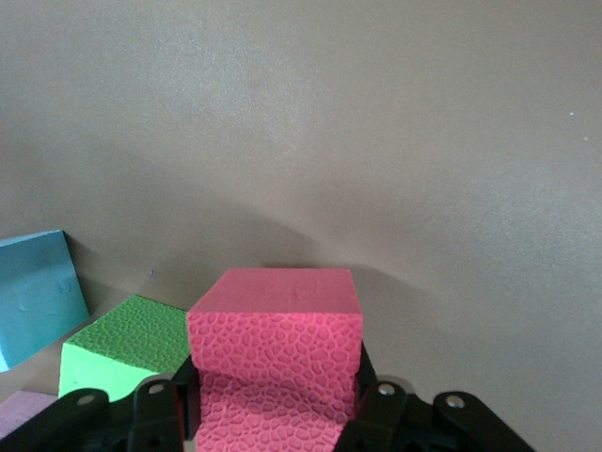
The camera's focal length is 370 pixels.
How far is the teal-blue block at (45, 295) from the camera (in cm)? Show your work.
Actual span ~ 6.5 cm
Opposite edges: (45, 232), (45, 347)
Apparent span = 347 - 232 = 115 px
Distance = focal length * actual span / apparent span = 370 * 6.5 / 115 = 20.9 cm
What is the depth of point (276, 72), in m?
0.19
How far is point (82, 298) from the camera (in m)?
0.23
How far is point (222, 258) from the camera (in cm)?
21.5
